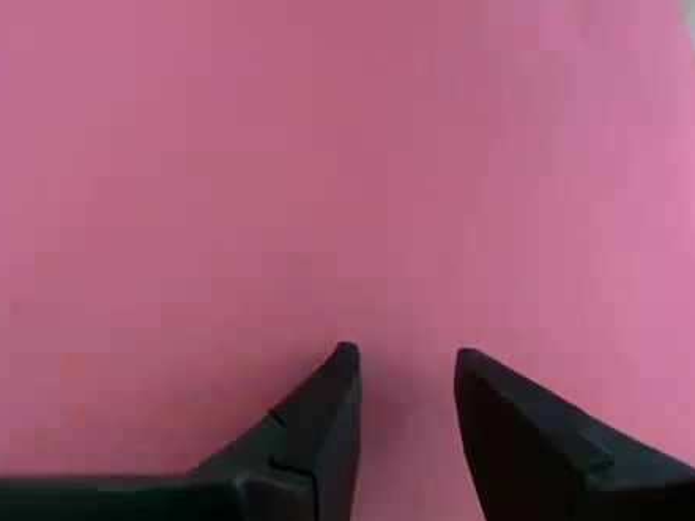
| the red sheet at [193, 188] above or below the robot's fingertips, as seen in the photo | above |
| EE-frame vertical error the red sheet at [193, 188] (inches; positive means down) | -1.5 |
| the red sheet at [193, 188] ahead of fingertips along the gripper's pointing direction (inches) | 0.3 |
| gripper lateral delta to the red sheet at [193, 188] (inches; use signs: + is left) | 1.8 |
